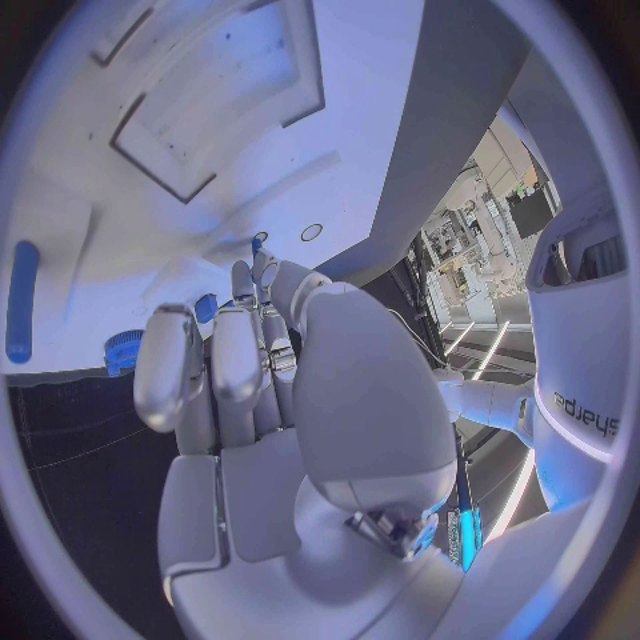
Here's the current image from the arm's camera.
**Question:** How far is pixel <216, 280> beyond the board located at <174, 175> as seen from the camera?
Options: 19 centimetres | 35 centimetres | 65 centimetres | 11 centimetres
**Answer:** 11 centimetres

**Question:** How far apart are pixel <368, 228> and the board located at <174, 175> in real space, point to point?
Options: 45 centimetres | 23 centimetres | 86 centimetres
**Answer:** 23 centimetres

**Question:** Assess if pixel <259, 222> is at a larger distance from the camera than pixel <368, 228>.
Options: Yes | No
**Answer:** No

